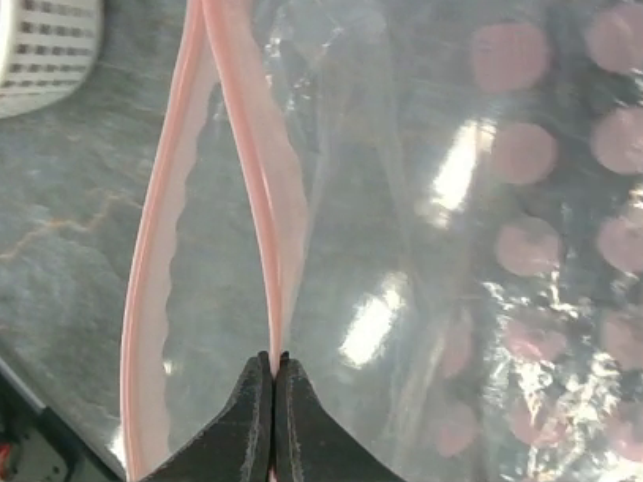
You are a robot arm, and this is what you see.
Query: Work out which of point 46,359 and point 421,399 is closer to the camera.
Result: point 421,399
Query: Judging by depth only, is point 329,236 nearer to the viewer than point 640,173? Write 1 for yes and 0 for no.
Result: 0
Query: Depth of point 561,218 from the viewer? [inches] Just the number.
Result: 10.8
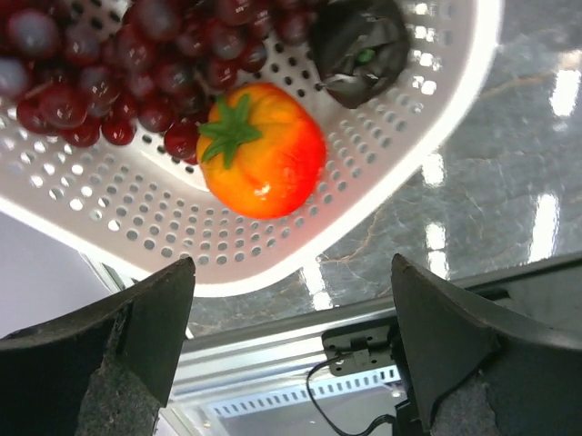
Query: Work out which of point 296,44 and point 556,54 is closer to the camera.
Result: point 296,44
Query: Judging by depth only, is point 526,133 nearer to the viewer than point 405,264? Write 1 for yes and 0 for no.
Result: 0
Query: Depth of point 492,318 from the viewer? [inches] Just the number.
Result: 3.2
